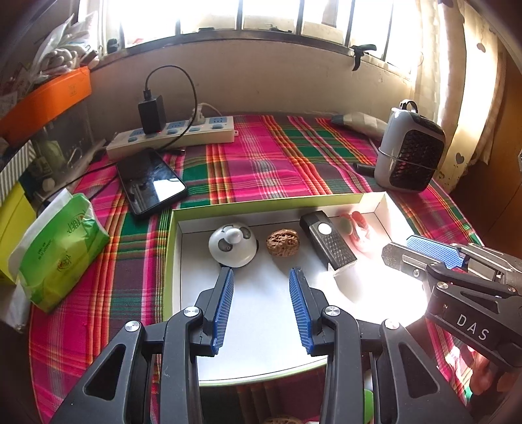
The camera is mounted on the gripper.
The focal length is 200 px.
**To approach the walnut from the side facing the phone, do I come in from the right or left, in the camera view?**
left

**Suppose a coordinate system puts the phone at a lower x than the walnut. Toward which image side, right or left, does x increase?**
right

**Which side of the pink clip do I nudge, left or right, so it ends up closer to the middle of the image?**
right

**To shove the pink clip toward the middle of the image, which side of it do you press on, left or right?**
right

